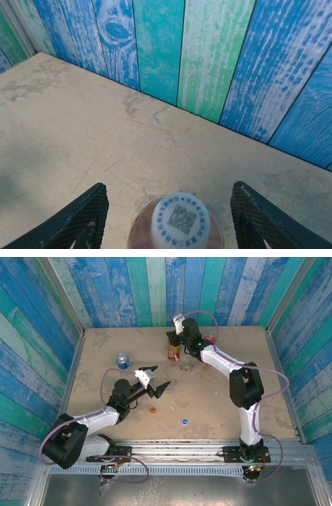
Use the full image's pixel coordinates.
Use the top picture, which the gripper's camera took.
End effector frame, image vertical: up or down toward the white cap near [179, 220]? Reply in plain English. Down.
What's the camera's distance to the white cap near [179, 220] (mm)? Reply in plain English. I'd say 102 mm.
